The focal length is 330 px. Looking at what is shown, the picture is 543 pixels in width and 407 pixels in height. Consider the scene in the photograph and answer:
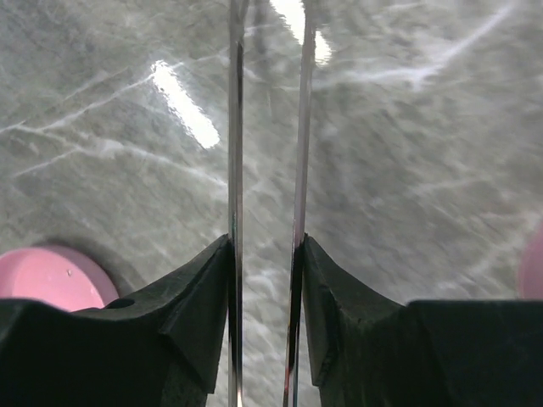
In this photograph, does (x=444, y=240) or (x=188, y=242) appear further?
(x=188, y=242)

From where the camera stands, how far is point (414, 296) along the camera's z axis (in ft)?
0.742

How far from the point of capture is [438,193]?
0.202 meters

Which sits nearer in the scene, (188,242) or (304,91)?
(304,91)

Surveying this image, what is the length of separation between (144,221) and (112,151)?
5.2 cm

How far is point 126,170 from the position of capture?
222 millimetres

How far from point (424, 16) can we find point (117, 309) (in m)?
0.193

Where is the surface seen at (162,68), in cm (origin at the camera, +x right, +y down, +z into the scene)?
(-6.9, -8.0, 19.8)

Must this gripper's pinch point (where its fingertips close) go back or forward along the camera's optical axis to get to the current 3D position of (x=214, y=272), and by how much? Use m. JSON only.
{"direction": "back", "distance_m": 0.041}

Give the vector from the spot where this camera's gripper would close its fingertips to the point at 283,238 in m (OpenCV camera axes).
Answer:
(0.009, 0.006, 0.075)

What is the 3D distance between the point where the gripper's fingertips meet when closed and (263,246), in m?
0.079

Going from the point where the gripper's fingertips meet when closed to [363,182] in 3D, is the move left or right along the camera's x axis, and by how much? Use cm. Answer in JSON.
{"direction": "right", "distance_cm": 5.8}

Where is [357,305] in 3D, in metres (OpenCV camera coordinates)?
(0.018, 0.023, 0.074)

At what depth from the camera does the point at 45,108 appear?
0.215 meters

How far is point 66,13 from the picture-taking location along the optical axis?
0.195 meters

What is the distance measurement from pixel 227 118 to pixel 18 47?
13.8 centimetres

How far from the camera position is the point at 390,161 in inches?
7.83

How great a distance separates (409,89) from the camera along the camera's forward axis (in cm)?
18.5

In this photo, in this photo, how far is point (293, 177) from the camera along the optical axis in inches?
8.25

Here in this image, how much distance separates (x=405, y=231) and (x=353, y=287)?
138 mm

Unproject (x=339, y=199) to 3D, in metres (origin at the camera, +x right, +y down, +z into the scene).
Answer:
(0.039, -0.001, 0.210)

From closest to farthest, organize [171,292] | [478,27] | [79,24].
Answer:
[171,292] < [478,27] < [79,24]

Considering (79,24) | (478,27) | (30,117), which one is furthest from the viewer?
(30,117)

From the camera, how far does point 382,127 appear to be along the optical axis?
0.635 ft

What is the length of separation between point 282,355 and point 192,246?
0.110 meters

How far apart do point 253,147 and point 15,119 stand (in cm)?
16.2

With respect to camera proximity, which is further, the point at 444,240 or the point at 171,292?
the point at 444,240
